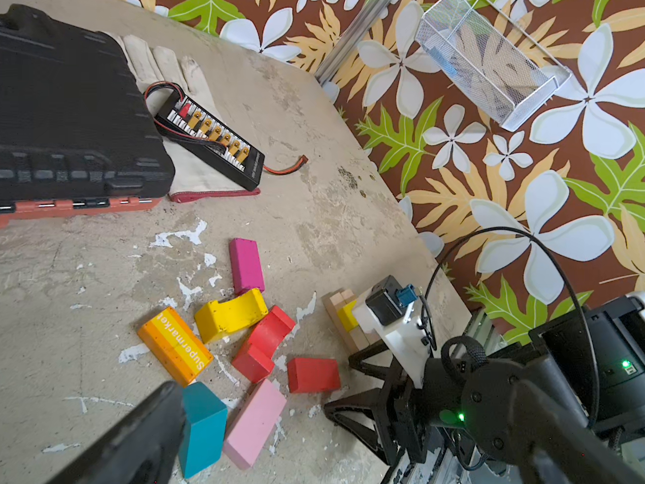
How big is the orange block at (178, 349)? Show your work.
True size ≈ 5.8 cm
Edges: (152, 318), (199, 374)
Size in pixels = √((199 − 152)² + (374 − 318)²) = 73 px
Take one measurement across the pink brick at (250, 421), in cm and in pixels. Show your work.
True size ≈ 3.1 cm
Edges: (238, 415), (270, 432)
Size in pixels = √((270 − 238)² + (432 − 415)²) = 36 px
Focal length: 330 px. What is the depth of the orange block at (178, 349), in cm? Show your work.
Distance from the camera = focal length × true size ÷ size in pixels = 330 × 5.8 ÷ 73 = 26.2 cm
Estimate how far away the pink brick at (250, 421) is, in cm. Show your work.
Distance from the camera = focal length × true size ÷ size in pixels = 330 × 3.1 ÷ 36 = 28.4 cm
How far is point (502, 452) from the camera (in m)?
0.214
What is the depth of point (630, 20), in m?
0.596
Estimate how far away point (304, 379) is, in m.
0.339
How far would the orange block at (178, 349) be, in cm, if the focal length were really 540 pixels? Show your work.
Distance from the camera = focal length × true size ÷ size in pixels = 540 × 5.8 ÷ 73 = 42.9 cm
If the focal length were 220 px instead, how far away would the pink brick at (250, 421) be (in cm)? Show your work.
Distance from the camera = focal length × true size ÷ size in pixels = 220 × 3.1 ÷ 36 = 18.9 cm
